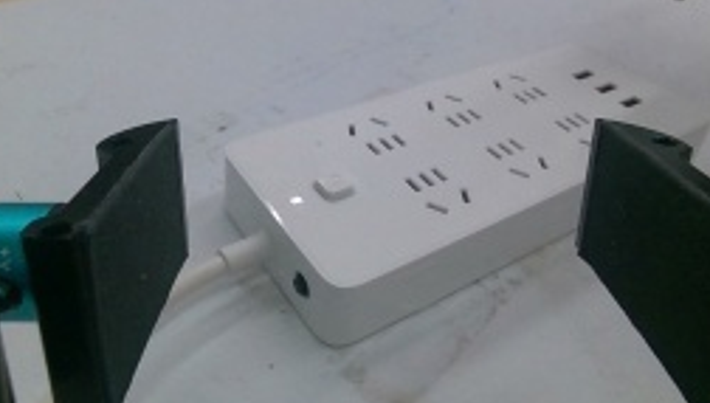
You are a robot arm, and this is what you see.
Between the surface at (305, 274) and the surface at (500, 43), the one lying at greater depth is the surface at (500, 43).
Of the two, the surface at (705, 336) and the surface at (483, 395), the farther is the surface at (483, 395).
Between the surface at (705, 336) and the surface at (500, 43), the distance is 14 in.
